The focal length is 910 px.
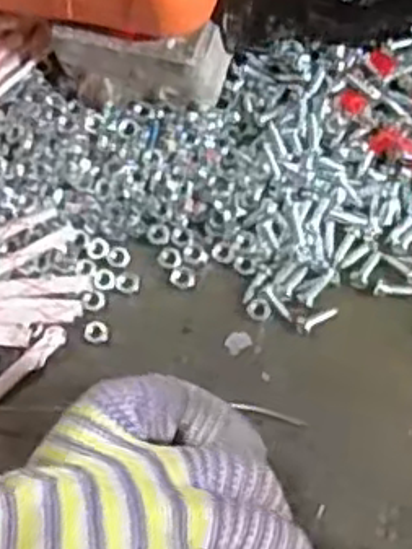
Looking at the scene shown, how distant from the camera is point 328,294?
0.904ft

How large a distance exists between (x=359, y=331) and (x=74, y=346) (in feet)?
0.284

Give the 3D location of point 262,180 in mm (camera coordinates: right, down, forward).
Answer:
(18, -29, 283)

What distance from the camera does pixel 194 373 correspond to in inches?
10.79

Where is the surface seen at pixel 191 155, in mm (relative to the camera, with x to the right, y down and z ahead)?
(-5, -38, 287)

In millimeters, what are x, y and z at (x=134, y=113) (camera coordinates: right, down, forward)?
(-23, -52, 295)

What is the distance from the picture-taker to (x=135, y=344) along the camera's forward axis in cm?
27.9

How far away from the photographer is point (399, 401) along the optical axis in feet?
0.870

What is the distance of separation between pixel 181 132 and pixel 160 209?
0.026 meters

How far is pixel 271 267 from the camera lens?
0.914 feet

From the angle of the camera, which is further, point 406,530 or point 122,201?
point 122,201

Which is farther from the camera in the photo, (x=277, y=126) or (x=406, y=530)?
(x=277, y=126)

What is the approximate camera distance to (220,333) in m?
0.276

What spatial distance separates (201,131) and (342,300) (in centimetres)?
7.1

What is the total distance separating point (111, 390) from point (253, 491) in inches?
1.72

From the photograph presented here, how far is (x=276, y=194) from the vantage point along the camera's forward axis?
28.2 centimetres

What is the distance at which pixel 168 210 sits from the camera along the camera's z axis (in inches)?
11.26

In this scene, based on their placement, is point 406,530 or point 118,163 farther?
point 118,163

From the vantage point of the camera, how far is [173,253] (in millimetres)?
283

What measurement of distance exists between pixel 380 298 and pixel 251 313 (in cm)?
4.0

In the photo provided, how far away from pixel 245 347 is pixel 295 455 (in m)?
0.036
